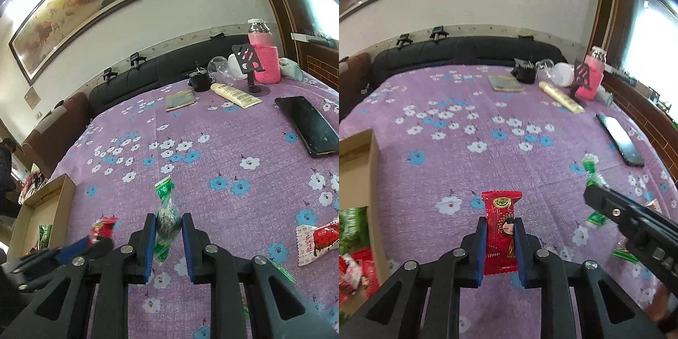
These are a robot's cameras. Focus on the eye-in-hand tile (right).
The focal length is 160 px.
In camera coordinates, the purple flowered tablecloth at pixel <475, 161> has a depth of 200 mm.
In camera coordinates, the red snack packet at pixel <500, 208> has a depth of 115 mm.
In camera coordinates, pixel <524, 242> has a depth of 87 mm.
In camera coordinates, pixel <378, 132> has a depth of 209 mm.
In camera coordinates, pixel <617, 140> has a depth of 292 mm.
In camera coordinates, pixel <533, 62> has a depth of 1190 mm.
